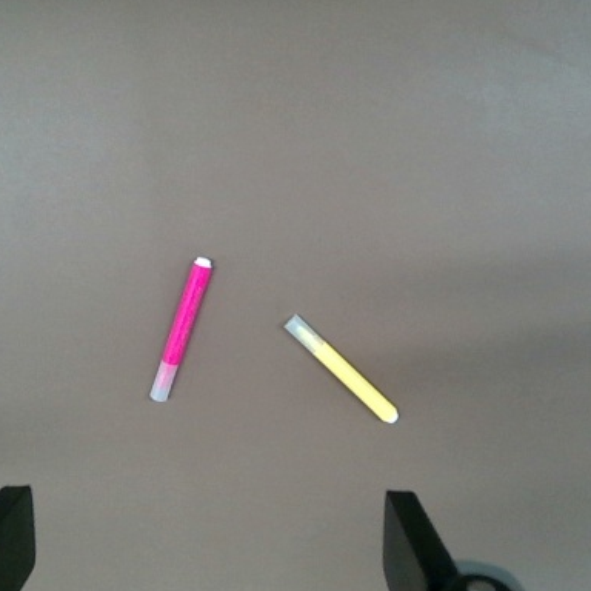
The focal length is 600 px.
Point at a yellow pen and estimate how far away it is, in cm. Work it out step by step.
Pixel: (297, 327)
Opposite edges: (290, 321), (396, 421)
Size in pixels = sqrt((396 - 290)^2 + (421 - 321)^2) = 146 px
Actual size: about 13.5 cm
Depth = focal length * actual size / size in pixels = 600 * 13.5 / 146 = 55.5 cm
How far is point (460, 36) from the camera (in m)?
0.494
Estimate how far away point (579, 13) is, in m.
0.492
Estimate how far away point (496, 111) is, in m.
0.504
